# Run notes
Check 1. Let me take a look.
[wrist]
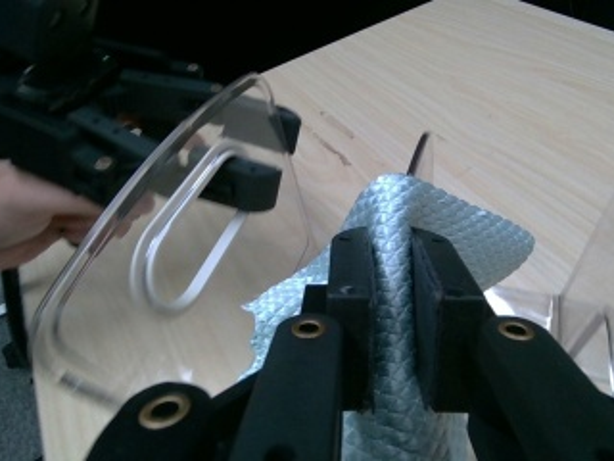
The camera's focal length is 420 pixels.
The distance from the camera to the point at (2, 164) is 0.19 meters.
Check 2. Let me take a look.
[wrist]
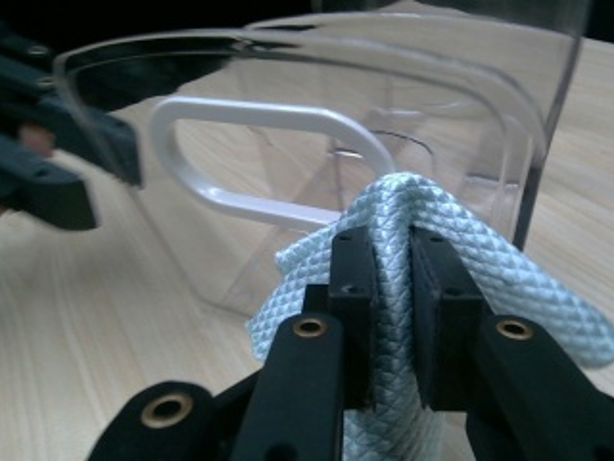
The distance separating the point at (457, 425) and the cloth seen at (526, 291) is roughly 0.10 meters.
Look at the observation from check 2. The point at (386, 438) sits 0.08 meters from the camera.
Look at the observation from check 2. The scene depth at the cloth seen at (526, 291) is 0.09 meters.
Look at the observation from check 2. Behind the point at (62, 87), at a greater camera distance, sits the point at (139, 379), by 0.05 meters.
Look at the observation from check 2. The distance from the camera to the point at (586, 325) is 0.08 meters.
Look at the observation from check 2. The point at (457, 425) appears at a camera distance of 0.17 meters.
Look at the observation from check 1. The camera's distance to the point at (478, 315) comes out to 0.07 meters.
